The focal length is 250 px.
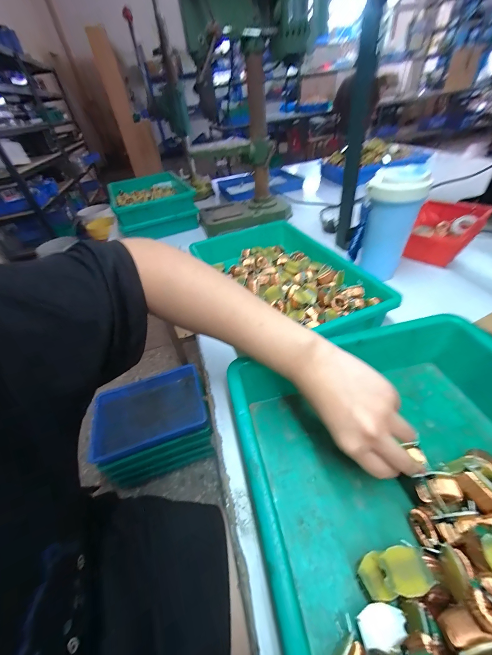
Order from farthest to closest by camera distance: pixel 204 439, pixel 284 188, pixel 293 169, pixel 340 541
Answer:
pixel 293 169
pixel 284 188
pixel 204 439
pixel 340 541

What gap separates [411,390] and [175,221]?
770 millimetres

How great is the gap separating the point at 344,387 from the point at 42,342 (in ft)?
0.797

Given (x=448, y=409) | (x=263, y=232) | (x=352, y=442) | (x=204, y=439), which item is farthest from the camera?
(x=204, y=439)

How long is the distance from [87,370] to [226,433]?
165 mm

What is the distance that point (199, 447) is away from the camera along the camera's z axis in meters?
0.908

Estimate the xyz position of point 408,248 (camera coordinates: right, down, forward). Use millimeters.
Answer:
(324, -158, 509)

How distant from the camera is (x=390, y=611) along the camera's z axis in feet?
0.579

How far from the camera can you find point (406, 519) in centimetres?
22.9

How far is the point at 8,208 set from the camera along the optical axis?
78.99 inches

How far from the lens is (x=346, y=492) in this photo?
0.246 meters

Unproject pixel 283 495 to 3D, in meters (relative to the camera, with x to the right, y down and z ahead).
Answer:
(0.037, 0.165, 0.250)

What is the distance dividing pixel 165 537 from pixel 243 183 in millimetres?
1223

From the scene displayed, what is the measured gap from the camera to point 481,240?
0.575 metres

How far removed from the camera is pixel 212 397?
1.131ft

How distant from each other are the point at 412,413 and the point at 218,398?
0.773ft

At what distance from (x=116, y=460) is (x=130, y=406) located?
19.2 cm

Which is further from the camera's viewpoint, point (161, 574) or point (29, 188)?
point (29, 188)

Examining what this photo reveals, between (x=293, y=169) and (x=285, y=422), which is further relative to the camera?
(x=293, y=169)

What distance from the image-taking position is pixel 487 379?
10.88 inches

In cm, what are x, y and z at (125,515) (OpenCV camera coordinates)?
(-16.9, 26.3, 35.7)

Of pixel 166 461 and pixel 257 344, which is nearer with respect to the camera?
pixel 257 344

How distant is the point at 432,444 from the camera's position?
10.63 inches
